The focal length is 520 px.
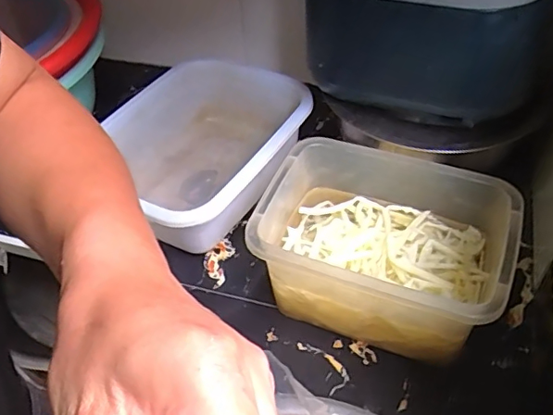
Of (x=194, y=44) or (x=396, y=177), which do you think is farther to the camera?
(x=194, y=44)

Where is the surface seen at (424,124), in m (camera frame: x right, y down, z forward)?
(0.174, -0.097, 0.608)

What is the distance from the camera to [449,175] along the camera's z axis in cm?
55.6

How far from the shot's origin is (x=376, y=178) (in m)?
0.611

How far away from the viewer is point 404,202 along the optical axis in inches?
24.34

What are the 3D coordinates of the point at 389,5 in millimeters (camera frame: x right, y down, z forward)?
(111, -198, 508)

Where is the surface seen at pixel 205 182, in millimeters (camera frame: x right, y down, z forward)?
(-113, -39, 825)

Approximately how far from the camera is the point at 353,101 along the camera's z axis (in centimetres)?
63.7

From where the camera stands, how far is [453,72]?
20.83 inches

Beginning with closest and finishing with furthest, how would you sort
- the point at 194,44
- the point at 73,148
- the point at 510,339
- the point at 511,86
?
1. the point at 73,148
2. the point at 511,86
3. the point at 510,339
4. the point at 194,44

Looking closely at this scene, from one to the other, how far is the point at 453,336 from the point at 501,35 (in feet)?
0.938

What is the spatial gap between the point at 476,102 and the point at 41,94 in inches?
16.33

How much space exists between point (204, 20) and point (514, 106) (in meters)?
0.639

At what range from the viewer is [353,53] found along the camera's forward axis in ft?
1.878

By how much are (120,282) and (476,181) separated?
43.6cm

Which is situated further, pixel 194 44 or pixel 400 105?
pixel 194 44

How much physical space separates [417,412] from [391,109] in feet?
1.114

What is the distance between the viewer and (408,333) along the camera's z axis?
0.535 meters

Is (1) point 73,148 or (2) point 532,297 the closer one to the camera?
(1) point 73,148

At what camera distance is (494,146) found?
56.8 cm

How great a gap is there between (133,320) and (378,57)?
1.516 feet

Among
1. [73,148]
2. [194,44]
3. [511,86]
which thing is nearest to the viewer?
[73,148]

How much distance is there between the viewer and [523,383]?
0.544 m
